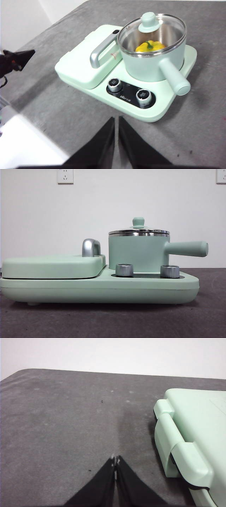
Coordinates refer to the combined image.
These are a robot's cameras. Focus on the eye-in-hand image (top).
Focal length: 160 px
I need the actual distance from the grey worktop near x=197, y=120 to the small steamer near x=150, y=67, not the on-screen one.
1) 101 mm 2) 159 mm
2)
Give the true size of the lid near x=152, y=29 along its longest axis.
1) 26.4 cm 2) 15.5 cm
2)
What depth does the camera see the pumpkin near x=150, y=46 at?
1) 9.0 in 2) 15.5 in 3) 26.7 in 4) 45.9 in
2)
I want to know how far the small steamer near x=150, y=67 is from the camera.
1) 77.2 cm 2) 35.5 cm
2)
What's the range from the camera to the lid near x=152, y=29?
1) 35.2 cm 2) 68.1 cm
1)
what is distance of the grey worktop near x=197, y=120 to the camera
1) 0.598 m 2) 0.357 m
2)
